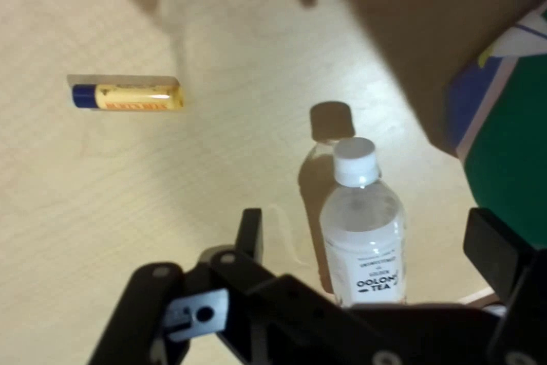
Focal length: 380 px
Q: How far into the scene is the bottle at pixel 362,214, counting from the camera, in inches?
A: It's about 10.3 inches away.
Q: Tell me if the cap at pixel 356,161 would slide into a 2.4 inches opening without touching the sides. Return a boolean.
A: True
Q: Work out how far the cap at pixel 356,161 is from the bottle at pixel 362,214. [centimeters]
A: Roughly 3.8 centimeters in a straight line.
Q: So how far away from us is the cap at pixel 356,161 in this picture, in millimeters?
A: 254 millimeters.
